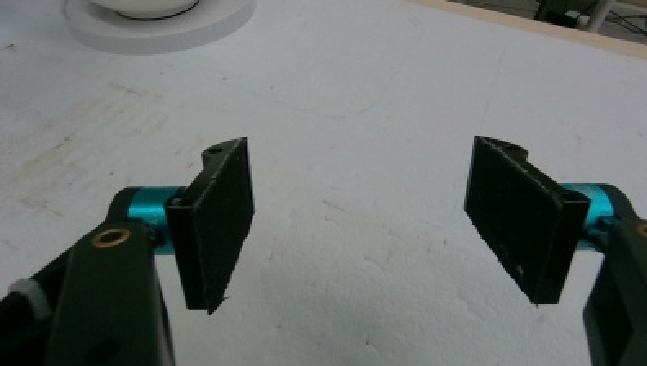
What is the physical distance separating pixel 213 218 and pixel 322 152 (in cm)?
13.8

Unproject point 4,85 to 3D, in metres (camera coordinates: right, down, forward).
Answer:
(-0.232, -0.071, 0.262)

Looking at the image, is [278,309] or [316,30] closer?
[278,309]

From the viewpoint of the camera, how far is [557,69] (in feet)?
0.92

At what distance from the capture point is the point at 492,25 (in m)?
0.33

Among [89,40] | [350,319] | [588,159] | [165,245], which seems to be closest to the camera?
[165,245]

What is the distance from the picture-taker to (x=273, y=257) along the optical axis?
17.2cm

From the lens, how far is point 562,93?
259 mm

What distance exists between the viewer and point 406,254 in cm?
17.3

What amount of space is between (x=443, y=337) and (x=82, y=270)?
0.14 m

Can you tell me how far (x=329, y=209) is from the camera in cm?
19.0

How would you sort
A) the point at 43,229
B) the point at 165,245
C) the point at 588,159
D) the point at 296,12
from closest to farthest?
the point at 165,245, the point at 43,229, the point at 588,159, the point at 296,12

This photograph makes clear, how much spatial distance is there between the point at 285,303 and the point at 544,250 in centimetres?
11.0

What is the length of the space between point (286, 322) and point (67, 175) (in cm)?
15.5

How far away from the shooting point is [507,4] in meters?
1.79

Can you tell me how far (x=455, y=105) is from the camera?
24.9 cm

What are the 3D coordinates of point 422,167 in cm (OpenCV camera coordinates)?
(5.9, -0.9, 21.0)

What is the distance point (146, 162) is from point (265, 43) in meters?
0.15

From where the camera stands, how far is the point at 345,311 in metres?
0.15

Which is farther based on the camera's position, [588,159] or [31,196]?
[588,159]

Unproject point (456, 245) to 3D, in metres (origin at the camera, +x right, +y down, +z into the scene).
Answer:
(0.067, 0.031, 0.176)

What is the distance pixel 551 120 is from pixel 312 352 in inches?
8.61

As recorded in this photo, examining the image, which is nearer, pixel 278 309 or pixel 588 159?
pixel 278 309
